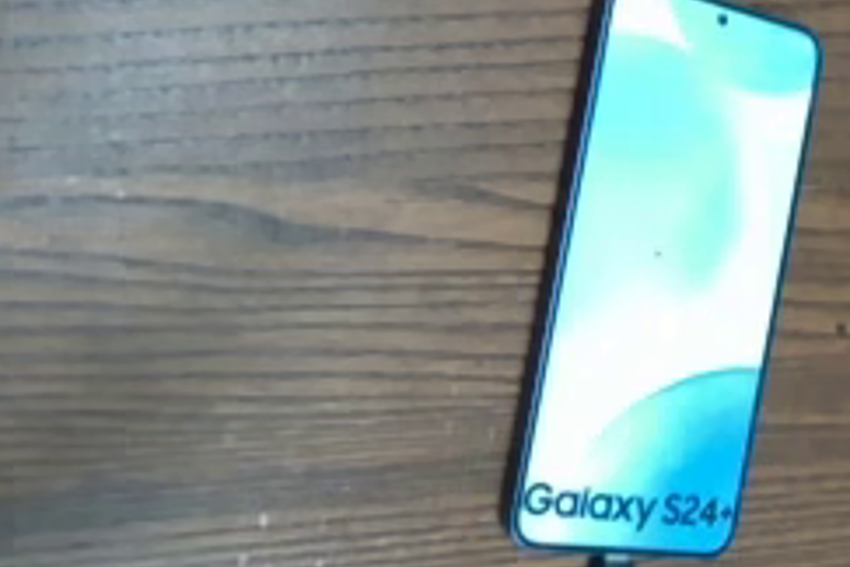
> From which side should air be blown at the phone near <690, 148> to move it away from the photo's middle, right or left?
left
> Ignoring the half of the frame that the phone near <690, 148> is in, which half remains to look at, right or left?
left
